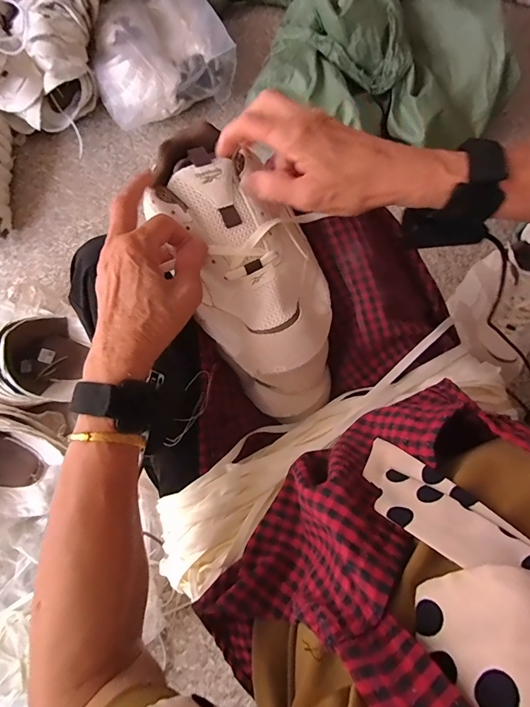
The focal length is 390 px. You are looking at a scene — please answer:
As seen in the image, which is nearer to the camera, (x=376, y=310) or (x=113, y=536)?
(x=113, y=536)

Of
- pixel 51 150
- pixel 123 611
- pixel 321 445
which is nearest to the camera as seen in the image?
pixel 123 611

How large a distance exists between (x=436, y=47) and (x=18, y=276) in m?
1.132

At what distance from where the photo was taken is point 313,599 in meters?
0.228

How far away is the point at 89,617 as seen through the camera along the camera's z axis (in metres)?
0.221

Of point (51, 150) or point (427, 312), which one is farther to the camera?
point (51, 150)

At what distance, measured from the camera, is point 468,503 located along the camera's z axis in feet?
0.720

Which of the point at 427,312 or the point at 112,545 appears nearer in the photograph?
the point at 112,545

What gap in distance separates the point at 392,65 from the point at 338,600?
3.426 ft

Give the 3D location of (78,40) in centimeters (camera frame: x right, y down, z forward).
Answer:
(-44.1, -74.0, 91.1)

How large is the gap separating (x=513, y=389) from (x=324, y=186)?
697 mm

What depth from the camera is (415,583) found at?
0.200 metres

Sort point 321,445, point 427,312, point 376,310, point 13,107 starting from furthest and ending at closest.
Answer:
point 13,107
point 427,312
point 376,310
point 321,445

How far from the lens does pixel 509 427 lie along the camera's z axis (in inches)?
10.09

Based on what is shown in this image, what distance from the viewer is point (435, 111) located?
894 mm

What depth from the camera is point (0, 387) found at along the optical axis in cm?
69.5

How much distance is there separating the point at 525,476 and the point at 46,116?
49.64 inches

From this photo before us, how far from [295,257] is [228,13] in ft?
4.233

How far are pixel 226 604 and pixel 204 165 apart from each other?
35.5cm

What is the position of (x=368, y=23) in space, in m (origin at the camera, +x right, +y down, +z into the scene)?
(0.223, -0.709, 0.830)

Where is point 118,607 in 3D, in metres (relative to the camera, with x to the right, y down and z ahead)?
(-0.088, 0.153, 0.233)

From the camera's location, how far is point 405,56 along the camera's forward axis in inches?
33.35

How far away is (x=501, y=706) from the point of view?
13.6cm
